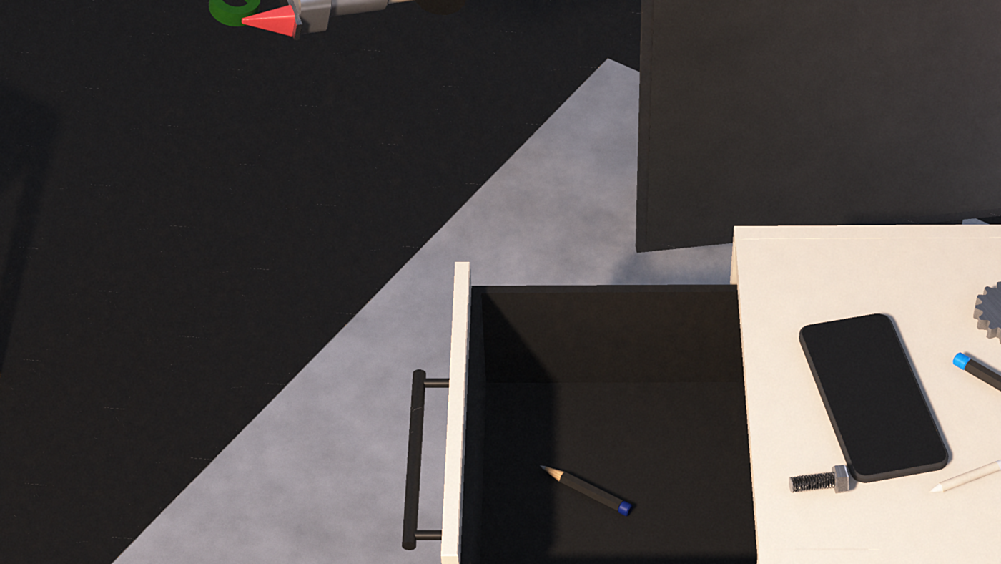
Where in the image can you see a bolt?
[821,481]

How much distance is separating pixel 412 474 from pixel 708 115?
443 millimetres

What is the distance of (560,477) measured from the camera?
66.98 inches

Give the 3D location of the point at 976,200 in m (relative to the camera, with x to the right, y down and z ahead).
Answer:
(0.442, -0.076, 1.960)

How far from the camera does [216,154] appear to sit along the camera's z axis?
314.0 centimetres

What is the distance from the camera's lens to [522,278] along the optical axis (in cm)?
210.3

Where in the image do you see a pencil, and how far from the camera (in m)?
(590, 491), 1.689 m

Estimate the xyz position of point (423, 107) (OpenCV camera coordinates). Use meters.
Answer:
(-0.116, -0.264, 3.197)

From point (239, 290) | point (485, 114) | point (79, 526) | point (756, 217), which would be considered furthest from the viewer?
point (485, 114)

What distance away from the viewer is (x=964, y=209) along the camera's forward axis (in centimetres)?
196.8

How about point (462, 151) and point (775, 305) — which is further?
point (462, 151)

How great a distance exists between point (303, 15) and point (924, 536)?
38.09 inches

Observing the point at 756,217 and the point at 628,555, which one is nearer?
the point at 628,555

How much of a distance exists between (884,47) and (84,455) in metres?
1.366

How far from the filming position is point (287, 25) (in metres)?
2.166

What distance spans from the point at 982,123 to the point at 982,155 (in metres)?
0.041

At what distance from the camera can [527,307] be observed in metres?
1.710

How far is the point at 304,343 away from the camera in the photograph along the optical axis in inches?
113.52

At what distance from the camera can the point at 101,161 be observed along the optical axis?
3139 millimetres
